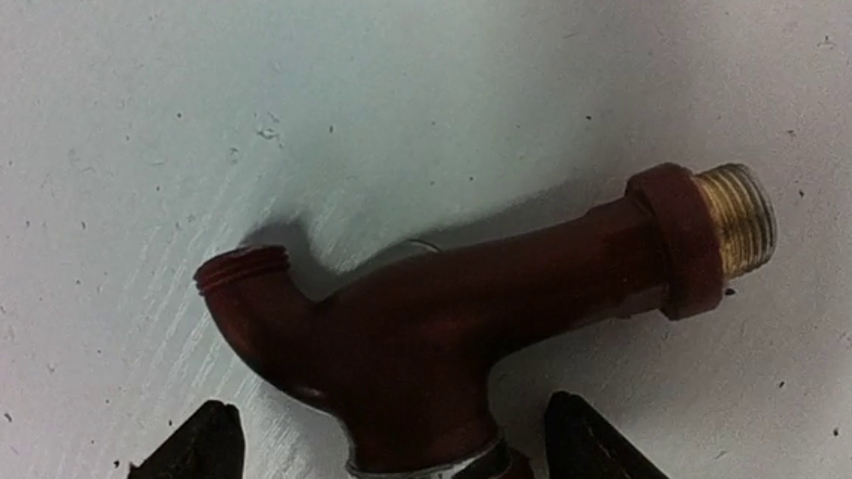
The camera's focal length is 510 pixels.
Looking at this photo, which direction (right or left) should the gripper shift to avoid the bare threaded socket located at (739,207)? Left
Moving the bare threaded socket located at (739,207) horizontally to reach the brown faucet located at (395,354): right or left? Left
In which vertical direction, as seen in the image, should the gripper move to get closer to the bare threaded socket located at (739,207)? Up
